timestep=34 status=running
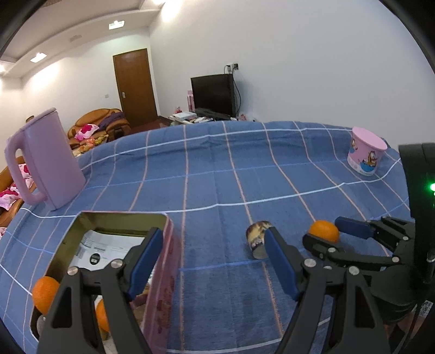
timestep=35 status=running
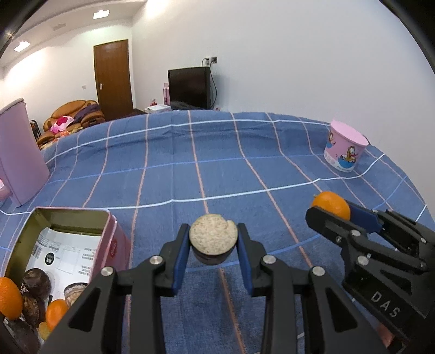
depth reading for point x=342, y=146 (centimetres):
25.6
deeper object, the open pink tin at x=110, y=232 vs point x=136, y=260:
point x=136, y=260
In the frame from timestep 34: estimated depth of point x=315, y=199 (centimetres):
22.4
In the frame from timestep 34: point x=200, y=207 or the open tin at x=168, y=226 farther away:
point x=200, y=207
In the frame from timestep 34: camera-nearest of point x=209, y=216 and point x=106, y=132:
point x=209, y=216
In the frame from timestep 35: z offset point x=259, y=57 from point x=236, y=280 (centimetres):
80.1
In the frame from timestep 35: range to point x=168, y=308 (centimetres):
10.8
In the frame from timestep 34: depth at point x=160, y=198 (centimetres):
26.1
